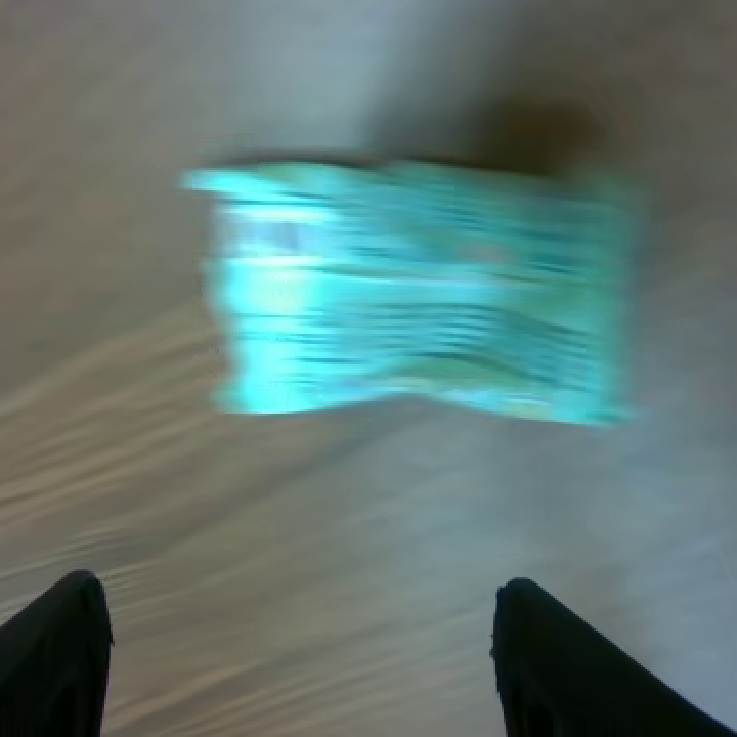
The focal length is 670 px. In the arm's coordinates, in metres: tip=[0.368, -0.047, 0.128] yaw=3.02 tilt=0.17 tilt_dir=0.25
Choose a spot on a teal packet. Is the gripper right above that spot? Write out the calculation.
Teal packet: at (412, 277)
Going straight down, the gripper lands at: (380, 310)
Gap right in the image ~ 0.008 m
Gap up in the image ~ 0.010 m
Image right, in the arm's axes = (cos(yaw), sin(yaw)) = (cos(3.02), sin(3.02)) = (-0.993, 0.121)
Image up, in the arm's axes = (-sin(yaw), cos(yaw)) = (-0.121, -0.993)
Move = gap right * image right + gap up * image up = 0.008 * (-0.993, 0.121) + 0.010 * (-0.121, -0.993) = (-0.009, -0.009) m
Goal = tip + move = (0.368, -0.047) + (-0.009, -0.009) = (0.359, -0.056) m
Length of the move = sqrt((-0.009)**2 + (-0.009)**2) = 0.013 m
Lined up (within 0.02 m)? 0.013 < 0.02, so yes
